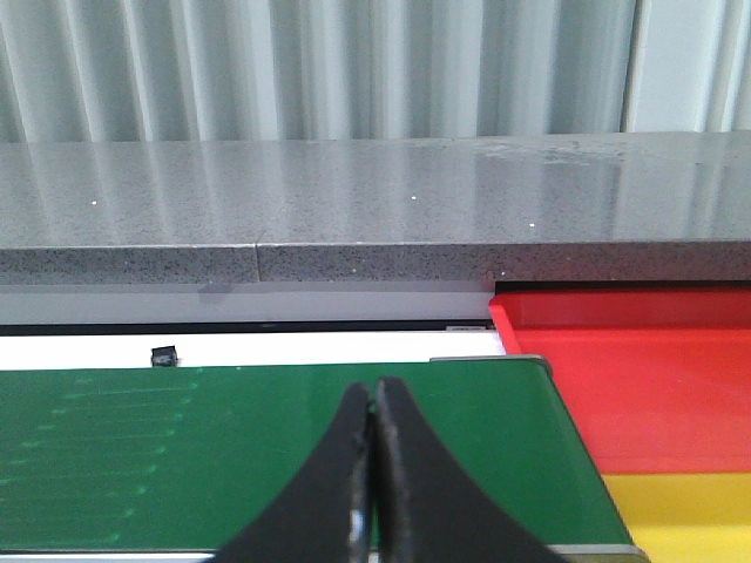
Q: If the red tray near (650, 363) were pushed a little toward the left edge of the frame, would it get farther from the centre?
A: no
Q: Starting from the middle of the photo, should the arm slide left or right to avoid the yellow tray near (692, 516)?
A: left
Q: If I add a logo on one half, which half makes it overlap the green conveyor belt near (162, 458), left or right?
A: left
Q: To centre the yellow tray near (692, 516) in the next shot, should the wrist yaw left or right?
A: right
